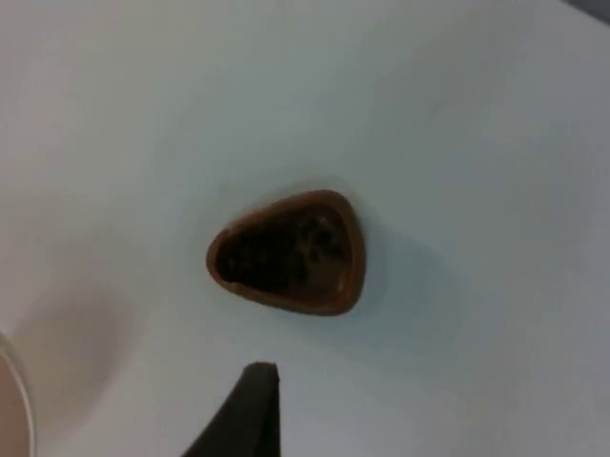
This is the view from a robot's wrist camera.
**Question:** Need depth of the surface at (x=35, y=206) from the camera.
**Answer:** about 0.376 m

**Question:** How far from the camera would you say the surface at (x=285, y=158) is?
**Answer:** about 0.375 m

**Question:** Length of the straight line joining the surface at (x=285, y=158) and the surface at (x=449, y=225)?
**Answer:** about 0.112 m

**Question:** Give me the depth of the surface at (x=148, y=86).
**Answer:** about 0.384 m

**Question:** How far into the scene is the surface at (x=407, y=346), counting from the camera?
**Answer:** about 0.357 m

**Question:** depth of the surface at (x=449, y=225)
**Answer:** about 0.366 m

